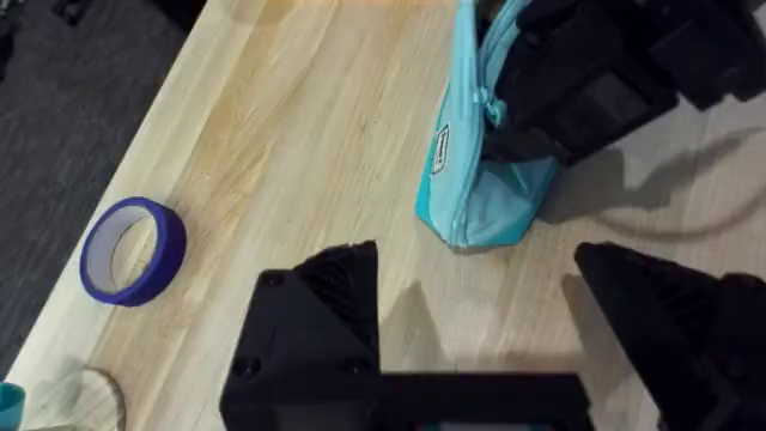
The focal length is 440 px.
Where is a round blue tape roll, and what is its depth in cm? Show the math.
Location: (134, 208)
Endpoints: (108, 302), (157, 204)
Size in the image = √((157 - 108)² + (302 - 204)²) = 110 px
Real size ≈ 9.2 cm
Distance = focal length × real size / size in the image = 440 × 9.2 / 110 = 36.8 cm
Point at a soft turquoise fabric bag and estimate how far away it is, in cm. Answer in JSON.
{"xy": [480, 195], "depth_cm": 25.2}
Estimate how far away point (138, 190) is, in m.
0.43
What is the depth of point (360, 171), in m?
0.36
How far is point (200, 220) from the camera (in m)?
0.40
